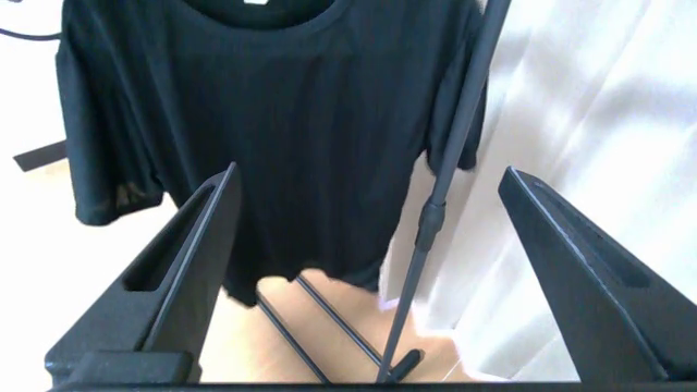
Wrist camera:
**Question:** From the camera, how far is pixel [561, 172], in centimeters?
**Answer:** 55.5 centimeters

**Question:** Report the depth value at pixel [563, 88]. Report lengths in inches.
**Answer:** 19.1 inches

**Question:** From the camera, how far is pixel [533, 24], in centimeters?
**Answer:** 45.9 centimeters

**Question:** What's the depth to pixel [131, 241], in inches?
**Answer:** 53.6 inches

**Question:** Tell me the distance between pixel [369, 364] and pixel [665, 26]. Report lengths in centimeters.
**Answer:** 105.8 centimeters

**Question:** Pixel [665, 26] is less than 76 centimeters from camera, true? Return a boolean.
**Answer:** true

